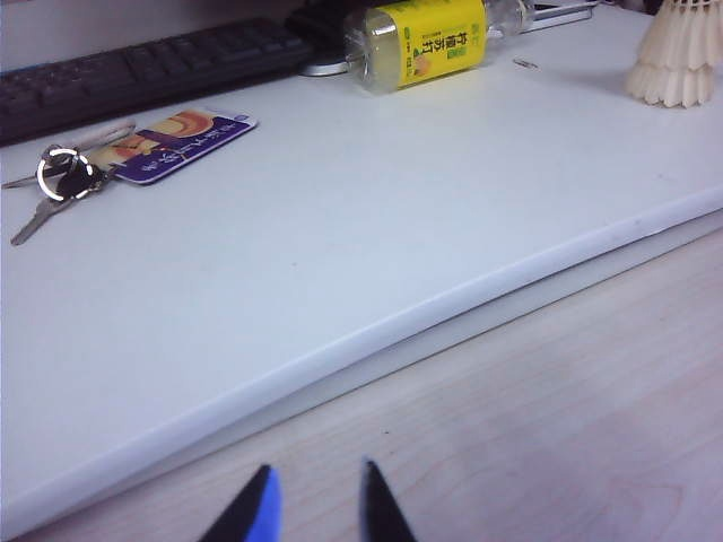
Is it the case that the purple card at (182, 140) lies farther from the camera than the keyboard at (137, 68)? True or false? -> false
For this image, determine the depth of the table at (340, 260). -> 0.260 metres
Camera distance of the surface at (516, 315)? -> 0.292 metres
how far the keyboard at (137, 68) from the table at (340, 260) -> 0.301 metres
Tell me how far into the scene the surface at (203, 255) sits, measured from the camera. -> 0.270 metres
